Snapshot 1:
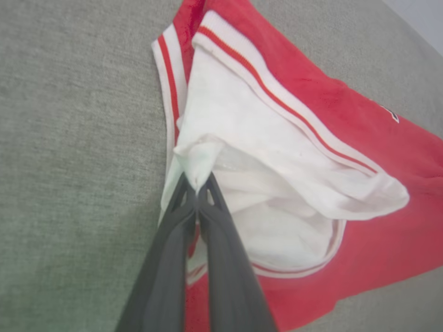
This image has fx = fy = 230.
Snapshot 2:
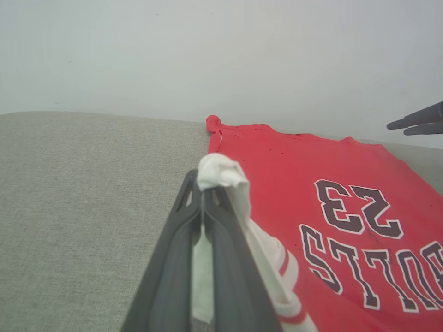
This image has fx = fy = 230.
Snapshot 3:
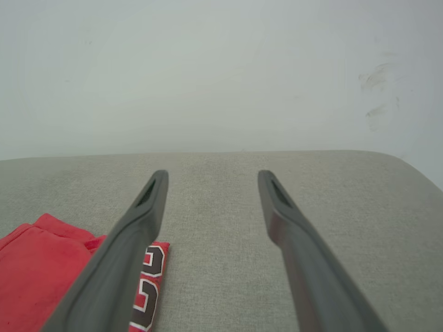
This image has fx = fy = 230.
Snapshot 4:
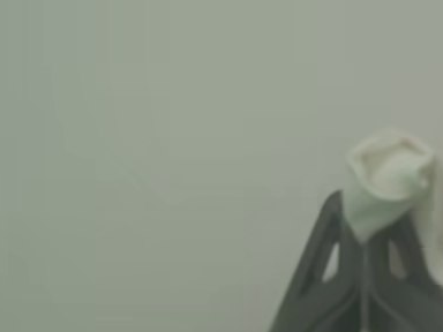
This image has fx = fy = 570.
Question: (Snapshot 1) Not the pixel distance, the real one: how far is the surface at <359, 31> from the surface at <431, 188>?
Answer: 7.2 inches

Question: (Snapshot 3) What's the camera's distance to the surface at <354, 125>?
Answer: 25.2 inches

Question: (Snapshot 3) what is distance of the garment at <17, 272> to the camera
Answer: 8.8 inches

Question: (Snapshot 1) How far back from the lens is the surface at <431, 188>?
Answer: 9.4 inches

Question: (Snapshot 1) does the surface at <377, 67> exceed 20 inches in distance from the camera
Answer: no

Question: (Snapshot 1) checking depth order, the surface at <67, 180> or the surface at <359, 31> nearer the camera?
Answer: the surface at <67, 180>

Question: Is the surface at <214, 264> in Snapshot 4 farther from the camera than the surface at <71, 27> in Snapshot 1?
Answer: yes

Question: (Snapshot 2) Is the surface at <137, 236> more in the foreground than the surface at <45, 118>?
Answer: yes

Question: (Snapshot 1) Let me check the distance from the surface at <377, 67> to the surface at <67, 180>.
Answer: 11.7 inches

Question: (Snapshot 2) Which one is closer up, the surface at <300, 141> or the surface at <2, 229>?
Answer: the surface at <2, 229>

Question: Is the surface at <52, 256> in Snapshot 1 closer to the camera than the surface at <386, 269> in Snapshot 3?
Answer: yes

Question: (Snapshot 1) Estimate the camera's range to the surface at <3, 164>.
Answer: 3.4 inches

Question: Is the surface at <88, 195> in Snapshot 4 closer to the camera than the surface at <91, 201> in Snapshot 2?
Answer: no

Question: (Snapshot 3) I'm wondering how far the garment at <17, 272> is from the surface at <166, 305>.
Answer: 6.5 inches

